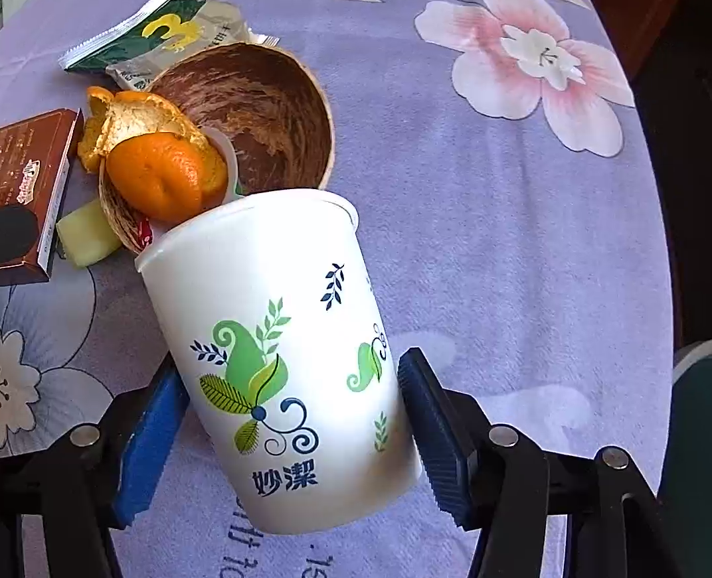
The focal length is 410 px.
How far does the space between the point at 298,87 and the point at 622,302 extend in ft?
0.59

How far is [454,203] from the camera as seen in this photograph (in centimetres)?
18.1

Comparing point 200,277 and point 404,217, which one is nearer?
point 200,277

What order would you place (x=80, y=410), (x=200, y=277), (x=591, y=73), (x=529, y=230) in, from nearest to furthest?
1. (x=200, y=277)
2. (x=80, y=410)
3. (x=529, y=230)
4. (x=591, y=73)

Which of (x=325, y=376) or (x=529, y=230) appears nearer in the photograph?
(x=325, y=376)

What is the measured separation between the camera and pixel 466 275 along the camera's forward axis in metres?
0.17

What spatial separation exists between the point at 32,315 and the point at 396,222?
182mm

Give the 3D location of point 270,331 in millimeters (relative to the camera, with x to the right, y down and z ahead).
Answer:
(-18, 9, 87)

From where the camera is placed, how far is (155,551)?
0.419 feet

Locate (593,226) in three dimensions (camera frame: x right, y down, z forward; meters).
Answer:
(0.122, -0.028, 0.181)

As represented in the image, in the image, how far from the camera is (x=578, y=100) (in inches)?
8.18

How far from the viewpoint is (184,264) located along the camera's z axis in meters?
0.09

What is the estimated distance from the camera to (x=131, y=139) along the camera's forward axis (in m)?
0.13

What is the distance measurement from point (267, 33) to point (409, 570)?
29.2 cm

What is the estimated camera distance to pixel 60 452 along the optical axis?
0.06 m

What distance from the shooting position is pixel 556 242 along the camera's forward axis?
17.7 cm

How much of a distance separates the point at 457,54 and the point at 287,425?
227 millimetres

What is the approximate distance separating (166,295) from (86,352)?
99mm

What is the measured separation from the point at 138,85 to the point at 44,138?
62 mm

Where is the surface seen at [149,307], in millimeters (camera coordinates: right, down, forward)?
(-88, 9, 160)

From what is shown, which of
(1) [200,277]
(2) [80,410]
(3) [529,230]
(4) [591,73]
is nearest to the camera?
(1) [200,277]

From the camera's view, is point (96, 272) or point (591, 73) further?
point (591, 73)

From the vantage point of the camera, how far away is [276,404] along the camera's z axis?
3.35 inches
